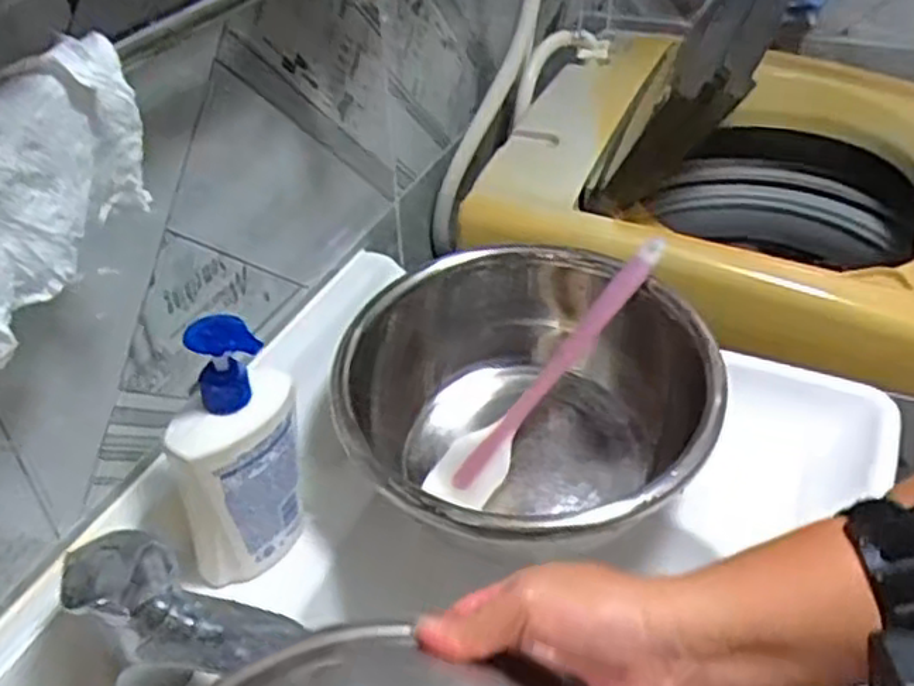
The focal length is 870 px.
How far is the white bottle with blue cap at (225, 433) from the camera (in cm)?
55.8
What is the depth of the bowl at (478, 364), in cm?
64.0
